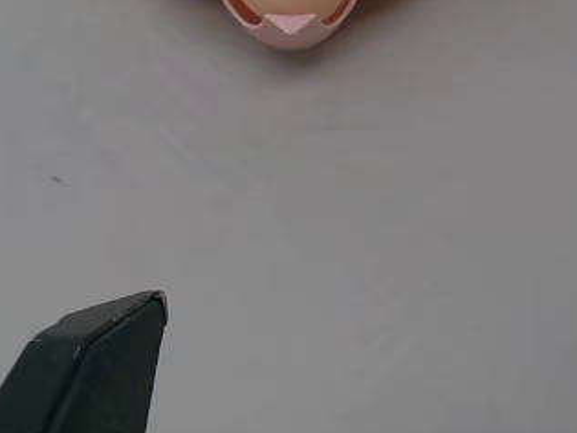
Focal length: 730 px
[request] For this image, determine the depth of the spot at (277, 151).
[reply] Maybe 23.6 cm.
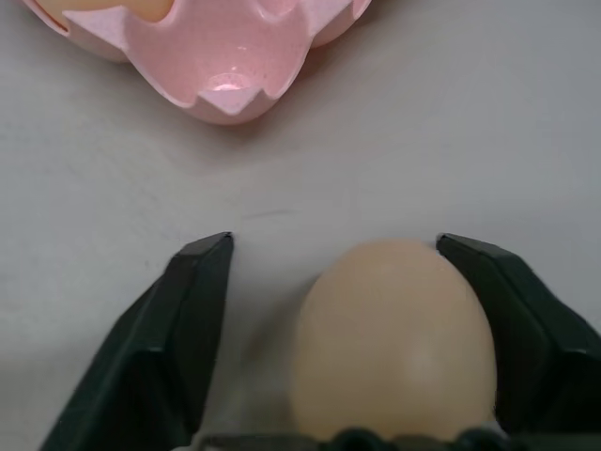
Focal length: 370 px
[request] For this image, determine the depth of the spot at (65, 81).
[reply] Maybe 12.0 cm.
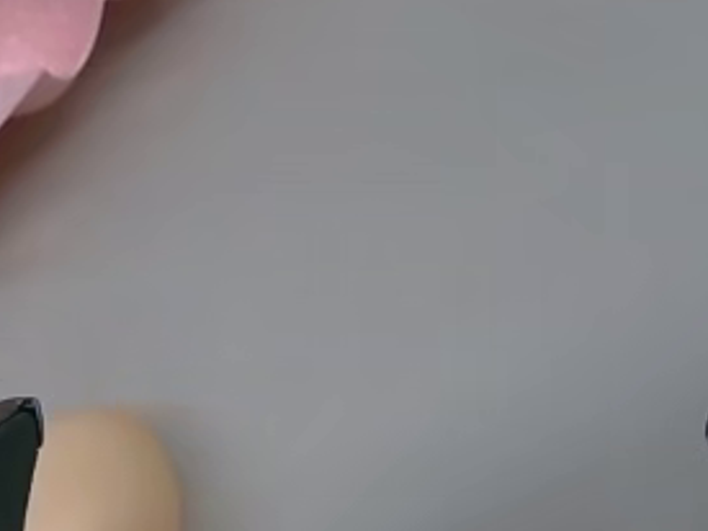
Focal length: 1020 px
[request] For this image, determine the depth of the spot at (390, 11).
[reply] Maybe 27.9 cm.
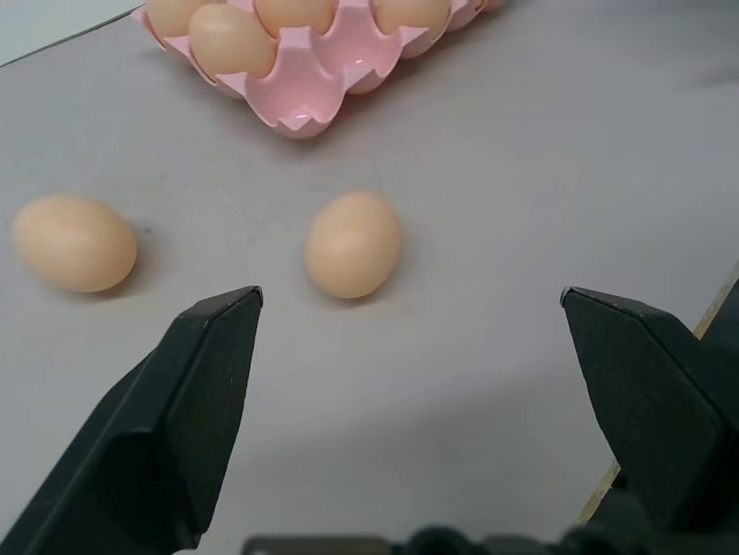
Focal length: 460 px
[request] For this image, determine the depth of the spot at (144, 423).
[reply] Maybe 5.8 cm.
